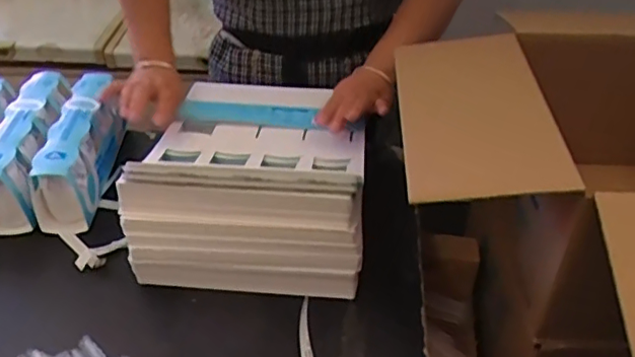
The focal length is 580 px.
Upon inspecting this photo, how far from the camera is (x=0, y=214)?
761mm

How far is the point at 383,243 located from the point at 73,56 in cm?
73.1

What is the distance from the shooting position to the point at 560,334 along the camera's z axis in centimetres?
63.1

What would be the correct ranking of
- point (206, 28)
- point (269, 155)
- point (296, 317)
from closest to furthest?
point (296, 317)
point (269, 155)
point (206, 28)

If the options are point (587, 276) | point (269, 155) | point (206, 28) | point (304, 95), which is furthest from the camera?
point (206, 28)

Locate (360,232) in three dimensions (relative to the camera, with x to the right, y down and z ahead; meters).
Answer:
(0.048, 0.060, 0.644)

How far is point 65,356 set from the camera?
60.5cm

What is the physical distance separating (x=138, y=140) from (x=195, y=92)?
140mm

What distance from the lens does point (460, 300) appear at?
0.82 metres

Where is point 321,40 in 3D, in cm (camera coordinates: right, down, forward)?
(0.5, -20.5, 86.3)

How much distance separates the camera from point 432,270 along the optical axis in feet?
2.66

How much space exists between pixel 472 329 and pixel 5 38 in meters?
1.08

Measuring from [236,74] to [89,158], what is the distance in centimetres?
27.1

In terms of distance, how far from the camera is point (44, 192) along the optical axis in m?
0.75

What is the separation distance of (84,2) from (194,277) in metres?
0.96

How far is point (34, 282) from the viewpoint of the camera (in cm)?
70.4

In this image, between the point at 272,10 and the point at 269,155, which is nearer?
the point at 269,155

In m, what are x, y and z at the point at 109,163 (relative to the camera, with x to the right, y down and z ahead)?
(-0.304, -0.021, 0.847)

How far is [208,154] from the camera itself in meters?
0.76

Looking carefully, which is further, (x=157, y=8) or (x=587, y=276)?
(x=157, y=8)

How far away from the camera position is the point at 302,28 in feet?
2.81

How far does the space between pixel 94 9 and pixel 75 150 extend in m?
0.76

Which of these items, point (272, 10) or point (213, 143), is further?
point (272, 10)
